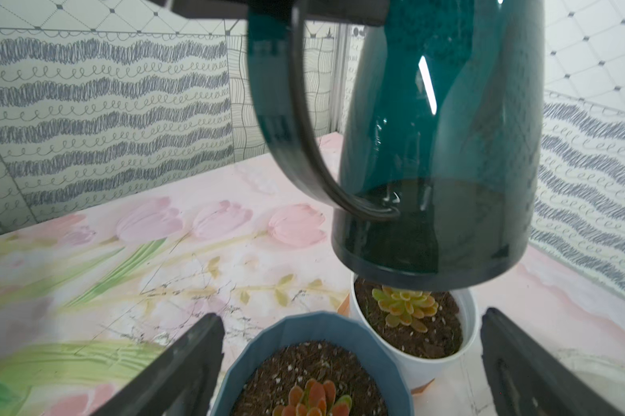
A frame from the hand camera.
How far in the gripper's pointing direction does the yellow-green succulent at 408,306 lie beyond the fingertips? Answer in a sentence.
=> The yellow-green succulent at 408,306 lies ahead of the gripper tips, along the gripper axis, by 0.120 m.
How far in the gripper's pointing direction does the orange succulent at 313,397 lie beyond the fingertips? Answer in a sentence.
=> The orange succulent at 313,397 lies ahead of the gripper tips, along the gripper axis, by 0.045 m.
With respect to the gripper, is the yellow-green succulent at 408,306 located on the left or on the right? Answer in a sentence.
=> To grasp the yellow-green succulent at 408,306, the jaws have to slide right.
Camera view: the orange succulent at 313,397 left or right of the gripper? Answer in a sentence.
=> Relative to my fingers, the orange succulent at 313,397 is on my left.
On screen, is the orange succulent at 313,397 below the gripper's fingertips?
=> Yes.
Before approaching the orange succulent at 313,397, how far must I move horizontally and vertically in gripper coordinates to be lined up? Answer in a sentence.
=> Move the gripper 0.027 m to the left and 0.141 m down.
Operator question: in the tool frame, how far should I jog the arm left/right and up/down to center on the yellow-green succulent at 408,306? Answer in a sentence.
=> Move the gripper 0.058 m to the right and 0.143 m down.
